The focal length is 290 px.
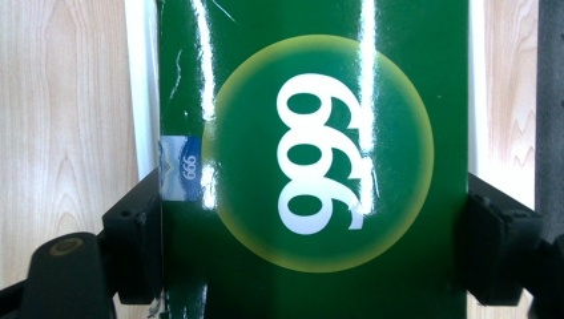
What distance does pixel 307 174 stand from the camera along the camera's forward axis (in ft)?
0.236

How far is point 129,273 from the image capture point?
0.068 metres

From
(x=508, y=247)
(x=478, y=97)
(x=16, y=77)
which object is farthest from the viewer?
(x=478, y=97)

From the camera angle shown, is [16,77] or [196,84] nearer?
[196,84]

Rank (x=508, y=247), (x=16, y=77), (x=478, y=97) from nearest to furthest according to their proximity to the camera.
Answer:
(x=508, y=247), (x=16, y=77), (x=478, y=97)

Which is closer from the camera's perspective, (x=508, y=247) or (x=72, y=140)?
(x=508, y=247)

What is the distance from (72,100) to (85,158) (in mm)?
48

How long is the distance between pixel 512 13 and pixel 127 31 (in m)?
0.388

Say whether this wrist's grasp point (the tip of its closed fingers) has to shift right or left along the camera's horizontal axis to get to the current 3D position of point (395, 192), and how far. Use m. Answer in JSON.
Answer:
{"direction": "right", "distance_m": 0.020}

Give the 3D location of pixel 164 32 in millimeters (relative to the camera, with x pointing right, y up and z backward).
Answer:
(-28, 31, -70)

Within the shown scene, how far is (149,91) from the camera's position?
0.798 ft

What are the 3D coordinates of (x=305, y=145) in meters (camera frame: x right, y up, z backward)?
(0.006, 0.003, -0.072)

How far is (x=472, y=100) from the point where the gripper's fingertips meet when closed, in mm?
279

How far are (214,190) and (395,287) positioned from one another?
0.173ft

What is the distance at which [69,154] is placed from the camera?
0.233 metres

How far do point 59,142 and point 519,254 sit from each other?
11.37 inches

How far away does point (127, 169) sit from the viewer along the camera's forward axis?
0.792ft

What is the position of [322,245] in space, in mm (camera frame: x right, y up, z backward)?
(10, -22, -73)

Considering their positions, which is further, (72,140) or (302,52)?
(72,140)

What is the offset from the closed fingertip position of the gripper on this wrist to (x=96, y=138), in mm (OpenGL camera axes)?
(-161, 23, -124)

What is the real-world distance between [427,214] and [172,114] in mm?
69

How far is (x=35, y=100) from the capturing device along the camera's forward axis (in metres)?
0.228

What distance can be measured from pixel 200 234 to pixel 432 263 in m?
0.060

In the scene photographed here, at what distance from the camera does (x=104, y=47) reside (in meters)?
0.236

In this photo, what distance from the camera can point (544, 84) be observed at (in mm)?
1044

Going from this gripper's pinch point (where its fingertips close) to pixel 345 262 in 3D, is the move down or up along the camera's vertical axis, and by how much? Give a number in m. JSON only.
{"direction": "down", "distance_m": 0.020}

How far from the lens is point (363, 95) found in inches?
2.80
